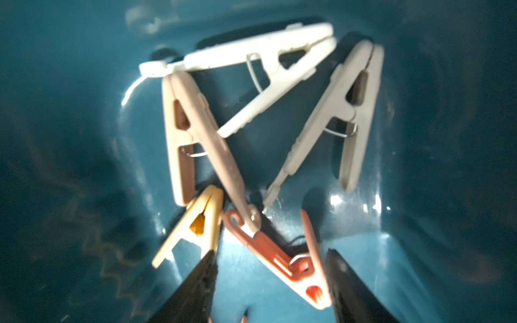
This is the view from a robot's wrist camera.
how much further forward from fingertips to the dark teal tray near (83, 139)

0.5 inches

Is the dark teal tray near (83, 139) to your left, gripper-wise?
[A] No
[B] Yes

[B] Yes

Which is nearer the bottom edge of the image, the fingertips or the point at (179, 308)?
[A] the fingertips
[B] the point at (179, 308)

[B] the point at (179, 308)

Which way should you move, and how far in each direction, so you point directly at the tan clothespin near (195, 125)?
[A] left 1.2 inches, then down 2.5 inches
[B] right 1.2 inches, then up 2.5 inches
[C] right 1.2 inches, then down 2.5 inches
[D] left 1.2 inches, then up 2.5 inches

[D] left 1.2 inches, then up 2.5 inches

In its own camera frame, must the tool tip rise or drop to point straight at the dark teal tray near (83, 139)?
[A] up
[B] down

[A] up

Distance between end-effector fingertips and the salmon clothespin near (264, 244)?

0.3 inches

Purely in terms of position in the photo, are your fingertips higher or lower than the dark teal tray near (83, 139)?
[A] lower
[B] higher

[A] lower

